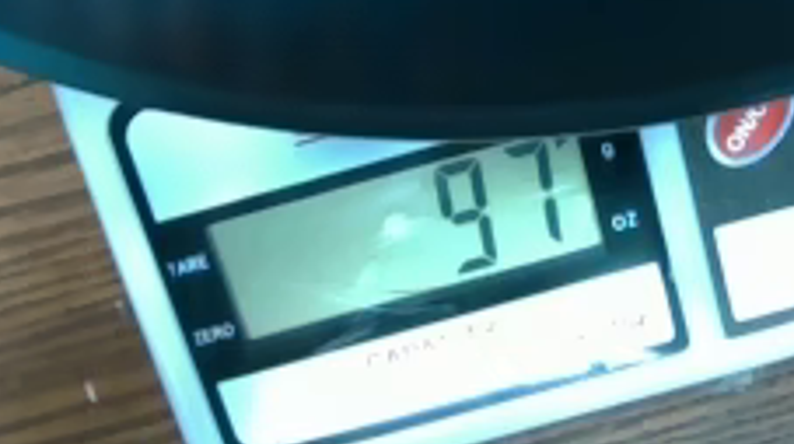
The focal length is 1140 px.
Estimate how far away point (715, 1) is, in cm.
9.1
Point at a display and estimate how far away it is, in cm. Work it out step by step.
Position in the image: (449, 222)
Edge pixels: (229, 285), (586, 184)
Size in pixels = sqrt((586 - 229)**2 + (285 - 184)**2) = 371 px
True size ~ 5.1 cm
Distance from the camera = focal length * true size / size in pixels = 1140 * 5.1 / 371 = 15.7 cm
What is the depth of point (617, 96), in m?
0.074
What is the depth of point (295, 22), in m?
0.092
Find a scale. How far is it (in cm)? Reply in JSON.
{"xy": [410, 295], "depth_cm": 16.0}
